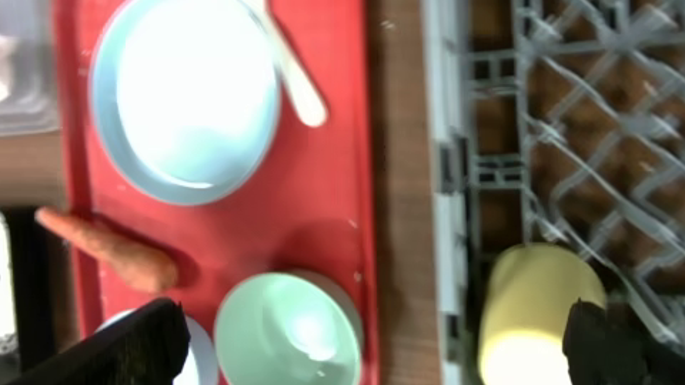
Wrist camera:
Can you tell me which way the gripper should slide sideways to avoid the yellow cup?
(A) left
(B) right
A
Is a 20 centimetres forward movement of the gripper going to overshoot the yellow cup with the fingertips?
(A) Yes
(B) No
A
